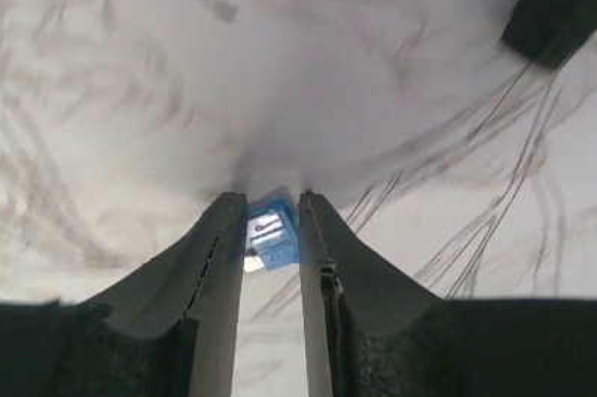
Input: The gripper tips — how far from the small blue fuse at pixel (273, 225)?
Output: 0.8 centimeters
